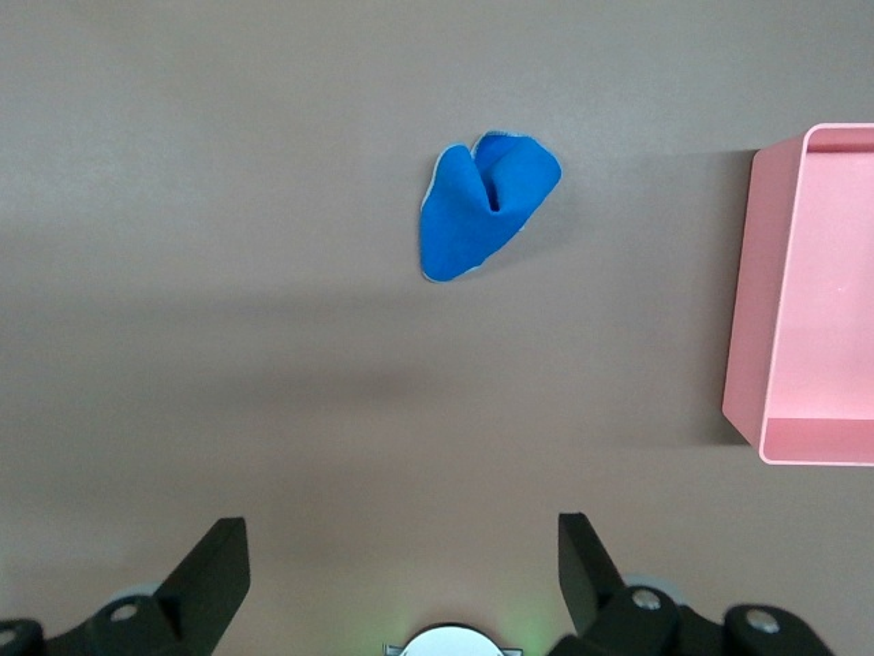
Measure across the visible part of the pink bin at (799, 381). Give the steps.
True size ≈ 31.8 cm
Opposite edges: (798, 137), (798, 463)
Size in the image = 463 − 137 = 326 px
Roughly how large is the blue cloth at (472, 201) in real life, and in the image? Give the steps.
True size ≈ 17.8 cm
Opposite edges: (422, 266), (525, 135)
Size in the image = √((525 − 422)² + (266 − 135)²) = 167 px
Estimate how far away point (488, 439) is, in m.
0.64
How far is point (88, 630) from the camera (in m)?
0.10
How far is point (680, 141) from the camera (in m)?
0.56
